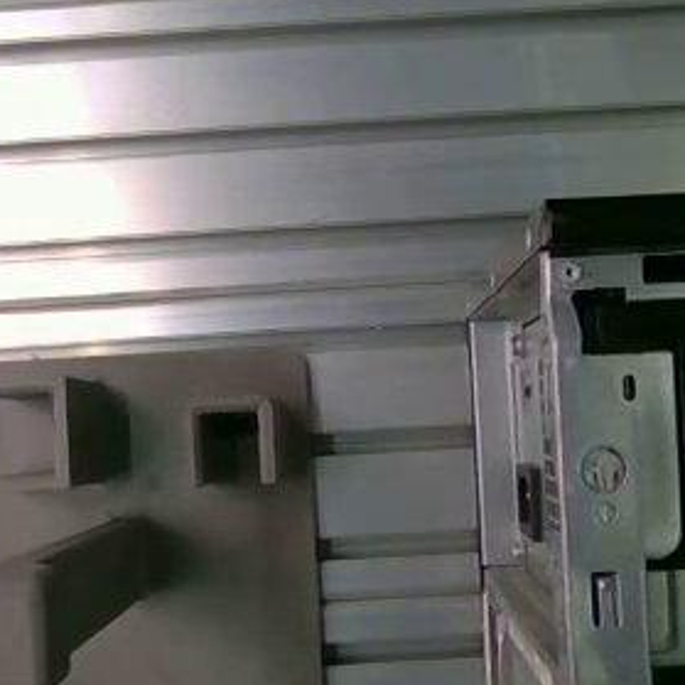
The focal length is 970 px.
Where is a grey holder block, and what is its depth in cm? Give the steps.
Location: (8, 622)
Edge pixels: (22, 557), (63, 675)
Apparent size = √((63 - 22)² + (675 - 557)²) = 125 px
Real size ≈ 3.1 cm
Distance = focal length · real size / apparent size = 970 · 3.1 / 125 = 24.1 cm
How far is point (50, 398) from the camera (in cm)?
36.9
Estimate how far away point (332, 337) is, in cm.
37.6
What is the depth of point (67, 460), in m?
0.33
